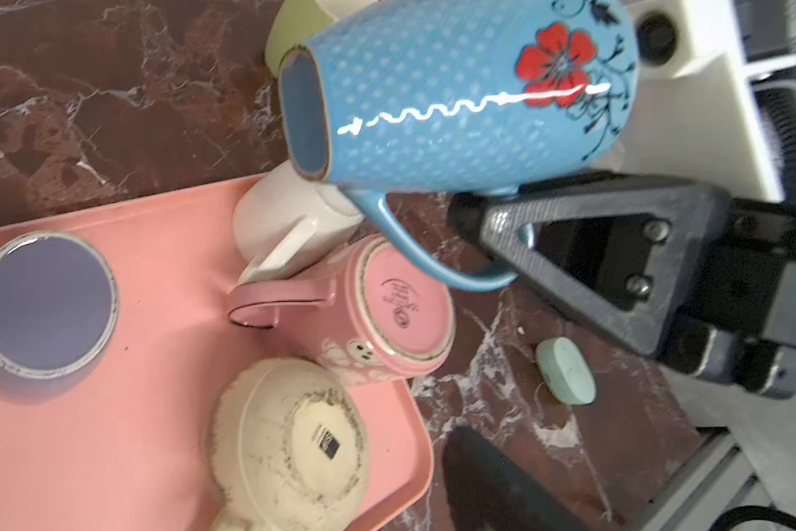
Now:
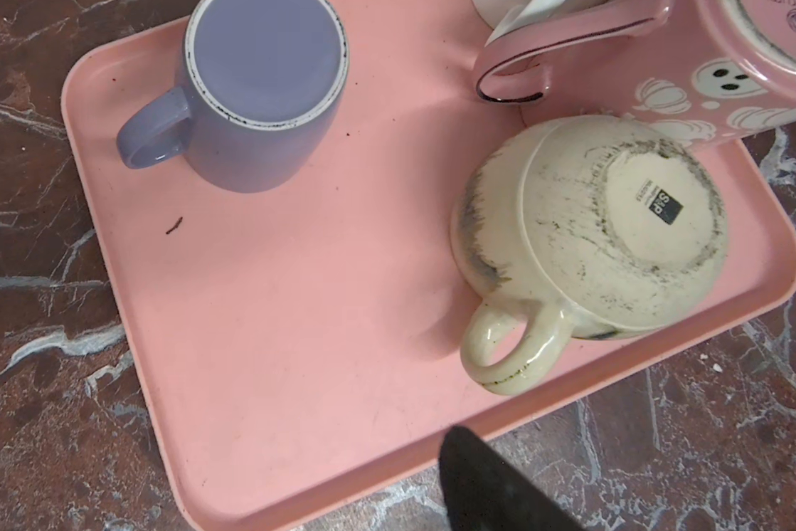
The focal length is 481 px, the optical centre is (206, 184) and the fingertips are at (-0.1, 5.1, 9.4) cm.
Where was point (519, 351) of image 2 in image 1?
out of view
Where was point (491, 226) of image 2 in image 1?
[221, 452]
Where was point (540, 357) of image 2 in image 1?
out of view
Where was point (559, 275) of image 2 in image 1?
[262, 501]
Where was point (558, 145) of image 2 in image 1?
[267, 390]
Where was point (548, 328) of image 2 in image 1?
out of view
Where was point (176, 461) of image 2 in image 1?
out of view
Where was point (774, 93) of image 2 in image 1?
[386, 366]
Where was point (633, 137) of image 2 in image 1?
[312, 387]
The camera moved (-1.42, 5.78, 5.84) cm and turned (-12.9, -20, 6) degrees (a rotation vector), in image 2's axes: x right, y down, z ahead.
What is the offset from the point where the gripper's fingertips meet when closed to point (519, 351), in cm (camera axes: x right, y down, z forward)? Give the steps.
Same point in image 1: out of view, so can't triangulate
Depth ≈ 21.5 cm
Right of the camera ≈ 14.1 cm
Down from the camera ≈ 7.0 cm
From the fingertips = (right, down, depth) − fingertips = (14.1, 7.0, 21.5) − (-0.1, 5.1, 9.4) = (14.2, 1.9, 12.1) cm
Would closing now pinch that exact spot? no
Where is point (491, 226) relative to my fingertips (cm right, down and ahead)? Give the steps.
Same point in image 1: (221, 452)
Lens distortion: small, but non-square pixels can throw off triangulation
Depth ≈ 23.1 cm
Right of the camera = (x − centre x) × depth / focal length = (491 − 206) × 23.1 / 481 = 13.7 cm
Down from the camera = (y − centre y) × depth / focal length = (226 − 184) × 23.1 / 481 = 2.0 cm
From the fingertips = (right, down, depth) − fingertips = (13.7, 2.0, 23.1) − (-0.1, 5.1, 9.4) = (13.8, -3.1, 13.7) cm
Would closing now pinch that exact spot? no
